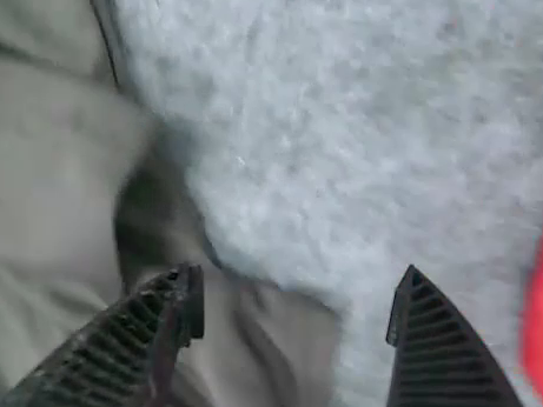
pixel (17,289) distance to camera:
8 inches.
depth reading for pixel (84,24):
6 inches.
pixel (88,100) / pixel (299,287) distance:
4 inches.
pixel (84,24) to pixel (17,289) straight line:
4 inches.
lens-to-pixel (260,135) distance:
7 inches.
